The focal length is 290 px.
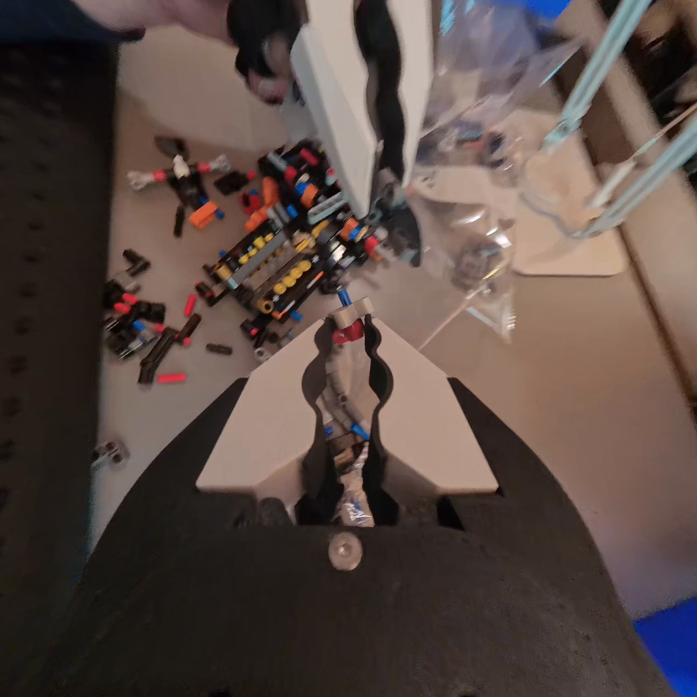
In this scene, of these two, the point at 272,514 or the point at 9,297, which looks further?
the point at 9,297

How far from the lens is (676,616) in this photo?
21.6cm

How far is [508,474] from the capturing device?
0.066m

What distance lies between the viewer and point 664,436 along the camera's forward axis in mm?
277

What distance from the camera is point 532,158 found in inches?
12.82

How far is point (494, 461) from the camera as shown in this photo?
6.9cm

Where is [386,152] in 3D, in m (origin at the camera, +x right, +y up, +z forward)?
(0.018, 0.092, 0.137)

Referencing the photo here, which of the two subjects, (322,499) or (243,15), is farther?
(322,499)

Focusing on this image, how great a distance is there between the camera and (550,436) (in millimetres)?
247

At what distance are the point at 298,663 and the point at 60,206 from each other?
257 mm

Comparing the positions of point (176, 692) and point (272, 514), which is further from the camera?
point (272, 514)

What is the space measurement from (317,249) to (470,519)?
221 millimetres

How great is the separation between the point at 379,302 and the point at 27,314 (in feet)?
0.718

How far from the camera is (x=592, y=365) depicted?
0.918 feet

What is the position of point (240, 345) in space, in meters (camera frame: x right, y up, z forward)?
(-0.076, 0.002, 0.207)

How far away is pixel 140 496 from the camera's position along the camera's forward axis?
0.061 metres

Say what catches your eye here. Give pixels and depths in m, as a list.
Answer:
- blue pin (343, 297): 0.147 m
- desk (528, 415): 0.248 m

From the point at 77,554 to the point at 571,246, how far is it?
46.4 cm
